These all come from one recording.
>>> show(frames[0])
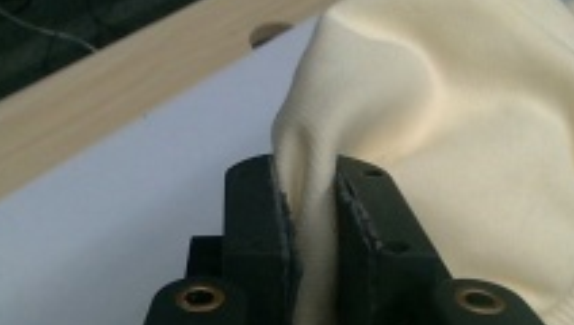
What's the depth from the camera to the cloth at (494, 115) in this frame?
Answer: Looks like 14.8 centimetres.
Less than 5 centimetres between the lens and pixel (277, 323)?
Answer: No
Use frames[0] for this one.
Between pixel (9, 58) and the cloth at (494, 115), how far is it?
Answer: Best guess: 148.6 centimetres.
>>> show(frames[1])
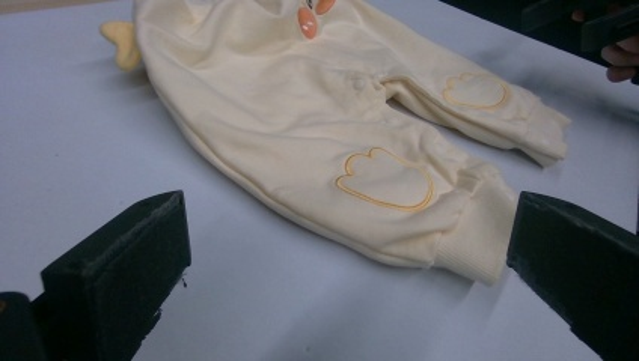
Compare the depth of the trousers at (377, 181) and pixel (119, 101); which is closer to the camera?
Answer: Closer: the trousers at (377, 181)
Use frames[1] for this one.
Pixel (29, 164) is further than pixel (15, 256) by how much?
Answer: Roughly 3.5 centimetres farther from the camera.
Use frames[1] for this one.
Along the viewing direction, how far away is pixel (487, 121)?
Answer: Somewhere near 27.2 centimetres.
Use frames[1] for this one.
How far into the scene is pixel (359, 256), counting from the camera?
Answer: 18.5 centimetres, roughly.
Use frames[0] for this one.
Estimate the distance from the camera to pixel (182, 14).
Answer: Roughly 51.9 centimetres.
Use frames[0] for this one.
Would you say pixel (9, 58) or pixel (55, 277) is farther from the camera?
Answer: My answer is pixel (9, 58).
